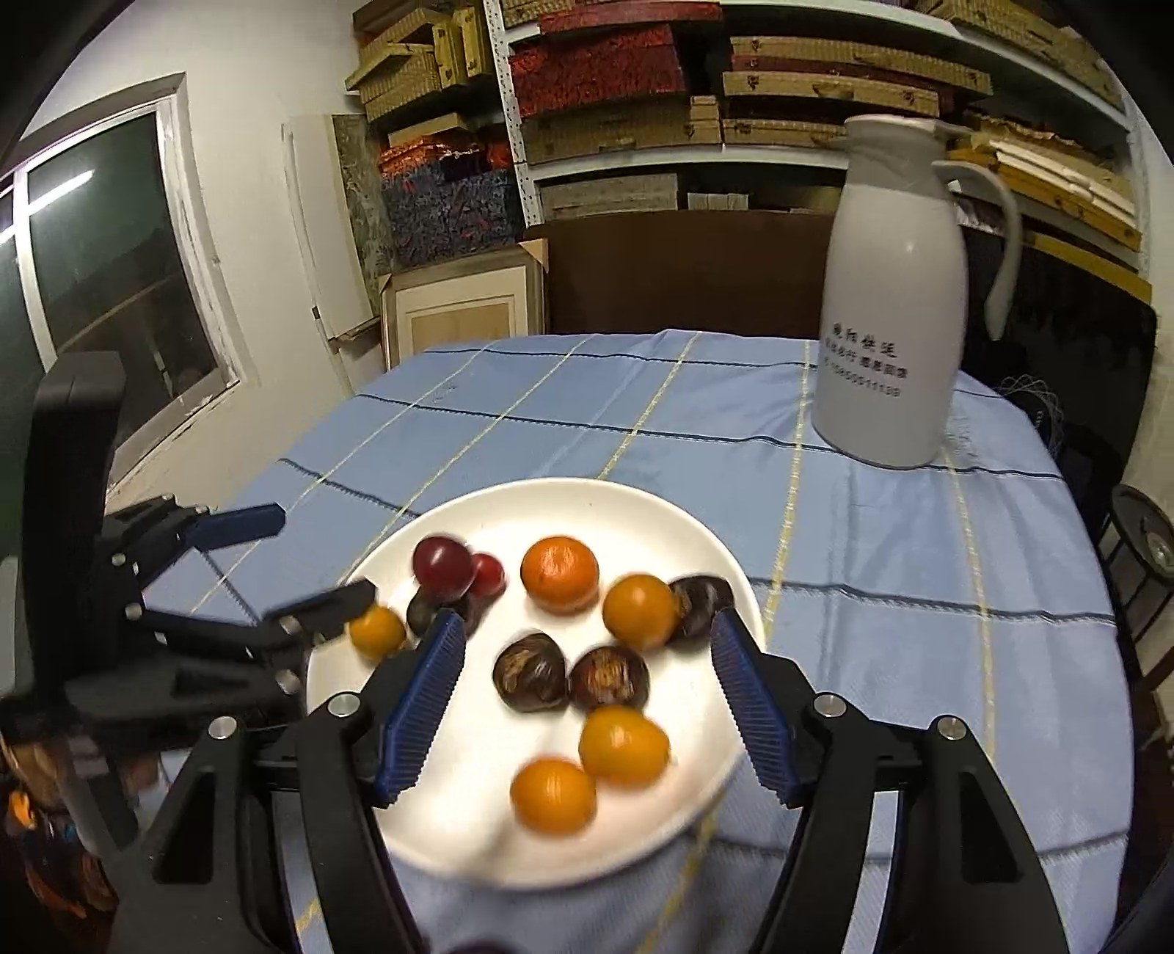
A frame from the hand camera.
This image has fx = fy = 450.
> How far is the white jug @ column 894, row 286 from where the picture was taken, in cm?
Approx. 25.2 cm.
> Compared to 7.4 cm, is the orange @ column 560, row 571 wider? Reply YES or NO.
NO.
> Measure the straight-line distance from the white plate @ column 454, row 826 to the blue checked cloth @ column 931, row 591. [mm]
Approx. 313 mm.
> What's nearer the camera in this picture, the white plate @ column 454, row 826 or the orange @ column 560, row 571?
The white plate.
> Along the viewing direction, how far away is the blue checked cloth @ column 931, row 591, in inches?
Approx. 9.2 in.
